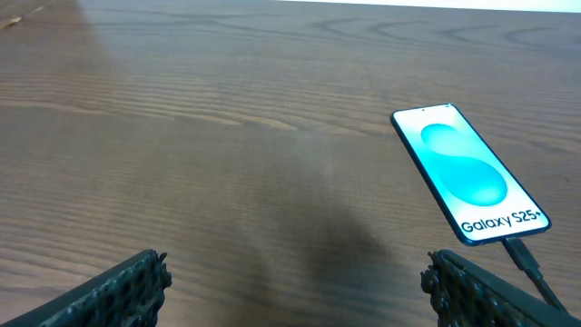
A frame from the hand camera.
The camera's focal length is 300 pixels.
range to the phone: 9.3 inches
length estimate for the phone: 6.1 inches
